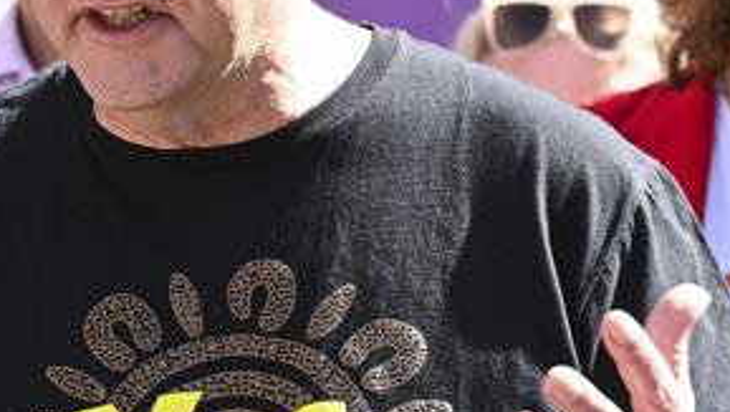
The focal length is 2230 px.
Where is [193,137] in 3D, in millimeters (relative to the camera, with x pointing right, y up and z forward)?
(-154, 61, 1998)

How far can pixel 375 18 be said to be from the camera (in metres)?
4.20

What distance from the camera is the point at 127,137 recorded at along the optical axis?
6.63ft

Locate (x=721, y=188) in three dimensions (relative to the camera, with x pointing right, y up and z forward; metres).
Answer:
(0.50, 0.03, 3.16)

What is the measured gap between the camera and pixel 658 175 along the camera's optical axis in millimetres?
2046

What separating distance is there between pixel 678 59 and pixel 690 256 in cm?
141

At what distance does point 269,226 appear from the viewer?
197 centimetres

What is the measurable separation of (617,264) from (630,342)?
249 mm

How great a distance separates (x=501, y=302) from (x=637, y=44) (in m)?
2.33

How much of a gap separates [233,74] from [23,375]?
1.07 ft

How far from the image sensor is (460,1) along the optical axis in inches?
167

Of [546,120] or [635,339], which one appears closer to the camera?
[635,339]

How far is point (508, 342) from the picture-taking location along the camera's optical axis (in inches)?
76.7

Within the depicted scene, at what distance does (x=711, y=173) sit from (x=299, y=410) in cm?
136

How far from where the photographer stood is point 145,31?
1.91m

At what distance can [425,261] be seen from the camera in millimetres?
1970

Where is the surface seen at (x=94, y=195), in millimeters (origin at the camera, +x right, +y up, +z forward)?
(-246, 9, 2020)

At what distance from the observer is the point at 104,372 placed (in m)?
1.96

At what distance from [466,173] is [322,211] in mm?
135
